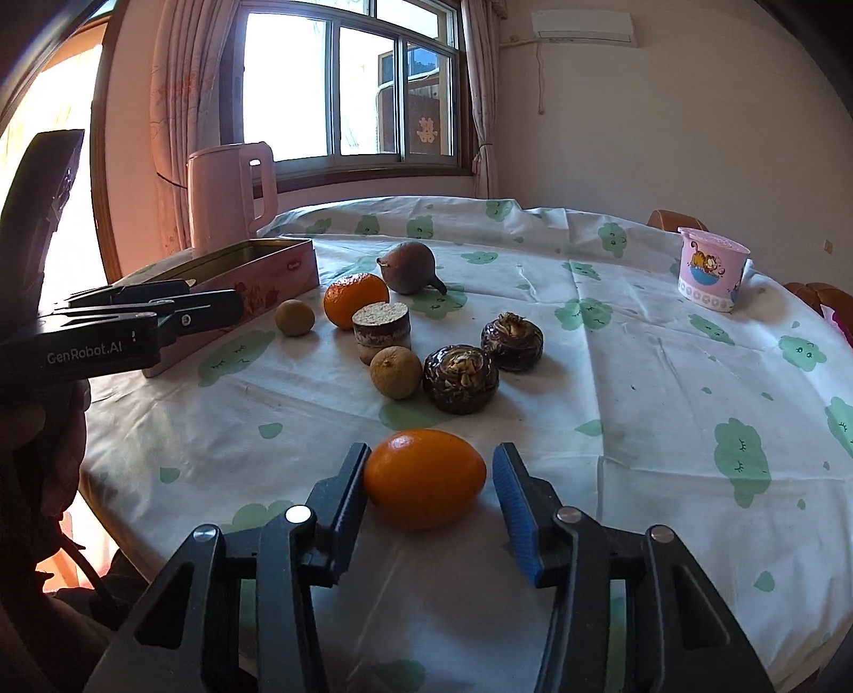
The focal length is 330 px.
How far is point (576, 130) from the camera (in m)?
1.765
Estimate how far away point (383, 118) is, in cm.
151.7
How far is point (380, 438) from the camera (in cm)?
13.9
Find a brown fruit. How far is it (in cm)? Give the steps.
Pixel: (407, 265)
Opposite edges: (399, 243), (418, 292)
Apparent span = sqrt((418 - 399)**2 + (292 - 243)**2) = 53 px
True span ~ 4.5 cm
Distance from the camera = focal length * true span / apparent span = 330 * 4.5 / 53 = 28.0 cm
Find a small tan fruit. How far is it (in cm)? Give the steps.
Pixel: (395, 369)
Opposite edges: (395, 346), (395, 399)
Apparent span = 399 - 346 = 53 px
True span ~ 2.5 cm
Distance from the camera = focal length * true span / apparent span = 330 * 2.5 / 53 = 15.6 cm
